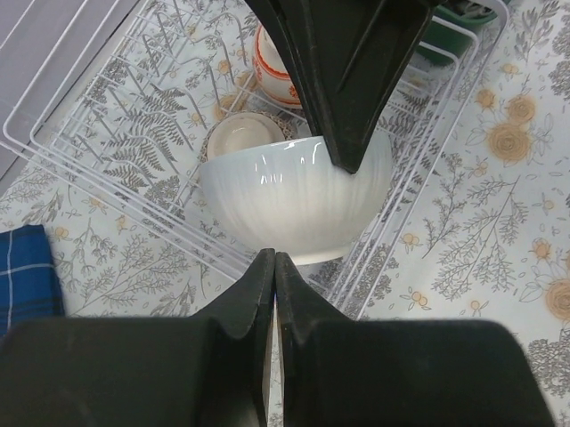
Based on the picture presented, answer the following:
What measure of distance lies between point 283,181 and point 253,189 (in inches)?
0.63

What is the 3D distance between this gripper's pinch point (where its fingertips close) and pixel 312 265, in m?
0.234

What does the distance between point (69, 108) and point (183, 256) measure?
9.72 inches

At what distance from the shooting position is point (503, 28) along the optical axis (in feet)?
1.247

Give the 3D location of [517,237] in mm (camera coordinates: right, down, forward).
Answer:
(251, 22, 361)

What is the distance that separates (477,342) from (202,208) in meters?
0.383

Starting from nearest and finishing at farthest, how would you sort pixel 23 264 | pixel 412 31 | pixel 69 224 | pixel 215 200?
pixel 412 31 < pixel 215 200 < pixel 23 264 < pixel 69 224

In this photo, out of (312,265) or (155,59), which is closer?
(312,265)

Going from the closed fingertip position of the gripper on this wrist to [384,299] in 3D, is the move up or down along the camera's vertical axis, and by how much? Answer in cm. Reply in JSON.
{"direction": "down", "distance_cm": 6.8}

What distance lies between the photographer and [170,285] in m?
0.390

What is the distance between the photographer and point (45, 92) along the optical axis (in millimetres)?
428

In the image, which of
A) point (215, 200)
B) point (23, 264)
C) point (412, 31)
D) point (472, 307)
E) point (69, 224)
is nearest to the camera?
point (412, 31)

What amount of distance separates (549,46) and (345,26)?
38.1cm

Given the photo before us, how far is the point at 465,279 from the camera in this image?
14.14 inches

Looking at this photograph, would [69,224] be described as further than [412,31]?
Yes

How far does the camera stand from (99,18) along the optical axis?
1.427ft

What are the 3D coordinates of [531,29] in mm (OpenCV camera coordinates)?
(291, -215, 397)

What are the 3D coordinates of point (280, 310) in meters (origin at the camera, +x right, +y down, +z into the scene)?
(0.001, 0.023, 0.087)

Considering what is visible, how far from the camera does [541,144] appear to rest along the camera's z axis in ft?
1.228

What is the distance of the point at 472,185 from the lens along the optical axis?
374 millimetres

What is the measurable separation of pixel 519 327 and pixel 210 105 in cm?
41.4

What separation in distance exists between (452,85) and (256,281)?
1.295 ft

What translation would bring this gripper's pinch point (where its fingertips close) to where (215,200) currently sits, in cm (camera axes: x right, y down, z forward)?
(-3.3, -2.7, 4.4)

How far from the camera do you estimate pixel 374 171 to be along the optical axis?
0.581 ft

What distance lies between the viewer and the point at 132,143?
423 mm

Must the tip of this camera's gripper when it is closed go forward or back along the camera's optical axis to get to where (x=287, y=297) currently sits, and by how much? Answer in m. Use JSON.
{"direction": "back", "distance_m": 0.057}

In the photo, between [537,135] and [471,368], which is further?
[537,135]
